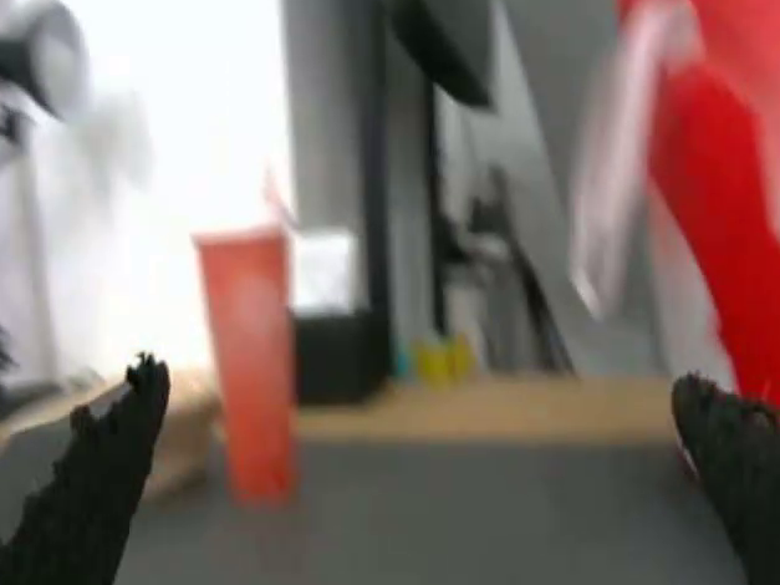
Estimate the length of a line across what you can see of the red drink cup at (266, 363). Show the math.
True size ≈ 6.3 cm
Opposite edges: (218, 371), (293, 359)
Apparent size = √((293 − 218)² + (371 − 359)²) = 76 px
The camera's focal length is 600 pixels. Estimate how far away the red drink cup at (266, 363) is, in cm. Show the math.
Depth = focal length × true size / apparent size = 600 × 6.3 / 76 = 49.7 cm
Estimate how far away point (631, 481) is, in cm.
47.0
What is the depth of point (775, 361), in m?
0.275
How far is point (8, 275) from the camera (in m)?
1.105
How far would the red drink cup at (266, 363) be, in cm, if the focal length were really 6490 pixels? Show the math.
Depth = focal length × true size / apparent size = 6490 × 6.3 / 76 = 538.0 cm
